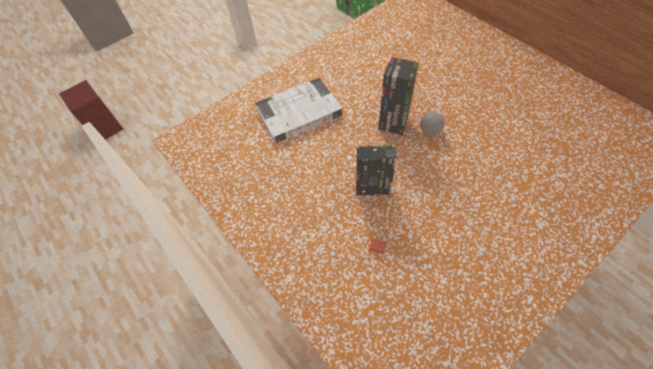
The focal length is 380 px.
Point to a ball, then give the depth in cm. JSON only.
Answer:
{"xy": [432, 123], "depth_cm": 102.6}

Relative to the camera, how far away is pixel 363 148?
86.6 cm

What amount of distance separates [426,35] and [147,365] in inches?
64.89

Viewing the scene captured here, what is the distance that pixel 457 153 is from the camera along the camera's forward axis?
41.01 inches

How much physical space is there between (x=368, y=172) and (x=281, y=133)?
0.309m

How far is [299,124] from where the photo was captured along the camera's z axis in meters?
1.086

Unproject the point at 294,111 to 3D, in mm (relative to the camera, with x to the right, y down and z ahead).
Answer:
(-93, -212, 1112)

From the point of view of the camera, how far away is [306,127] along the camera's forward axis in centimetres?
110.1

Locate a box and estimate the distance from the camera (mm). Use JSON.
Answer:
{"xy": [396, 94], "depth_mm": 962}

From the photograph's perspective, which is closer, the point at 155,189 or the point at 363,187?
the point at 363,187

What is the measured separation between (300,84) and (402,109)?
343 mm

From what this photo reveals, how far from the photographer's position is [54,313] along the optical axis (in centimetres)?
166.6

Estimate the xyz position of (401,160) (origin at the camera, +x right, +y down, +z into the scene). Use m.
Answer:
(0.204, -0.066, 1.039)

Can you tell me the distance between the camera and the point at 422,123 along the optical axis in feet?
3.428

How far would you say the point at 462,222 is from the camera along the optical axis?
36.74 inches

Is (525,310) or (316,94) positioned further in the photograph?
(316,94)

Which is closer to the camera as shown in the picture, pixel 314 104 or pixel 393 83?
pixel 393 83

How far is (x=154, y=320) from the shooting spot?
1.626 meters

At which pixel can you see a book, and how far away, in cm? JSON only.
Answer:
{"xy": [298, 109], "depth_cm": 111.6}

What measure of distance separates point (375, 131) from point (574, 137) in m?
0.542
